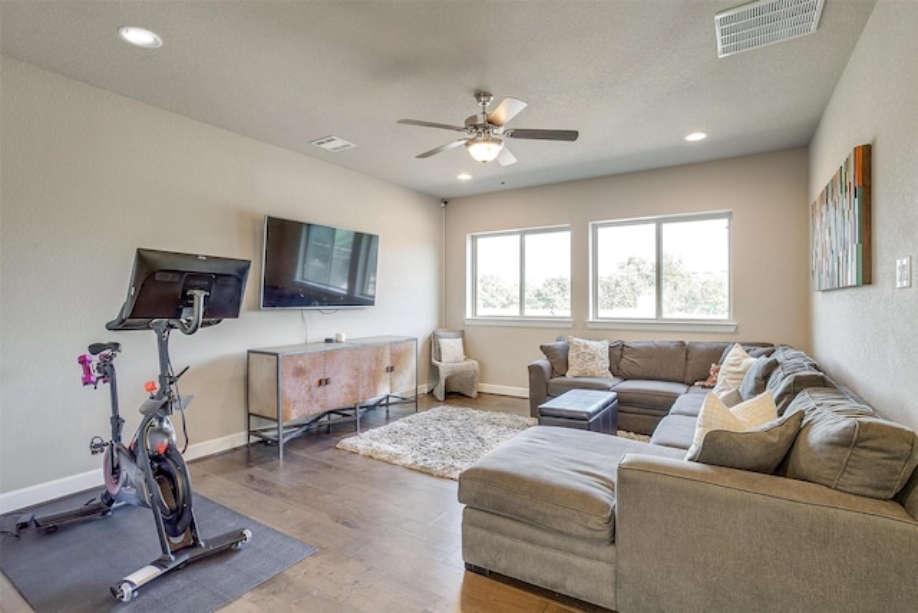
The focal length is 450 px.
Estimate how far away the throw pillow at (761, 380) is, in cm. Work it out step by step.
Endpoints: (768, 356), (744, 400)
Real size ≈ 32.2 cm
Apparent size = √((768 − 744)² + (400 − 356)²) = 50 px
Distance from the camera = focal length × real size ÷ apparent size = 450 × 32.2 ÷ 50 = 289.8 cm
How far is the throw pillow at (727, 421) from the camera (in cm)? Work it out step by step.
Endpoints: (686, 454), (777, 412)
Real size ≈ 42.3 cm
Apparent size = √((777 − 686)² + (454 − 412)²) = 100 px
Distance from the camera = focal length × real size ÷ apparent size = 450 × 42.3 ÷ 100 = 190.3 cm
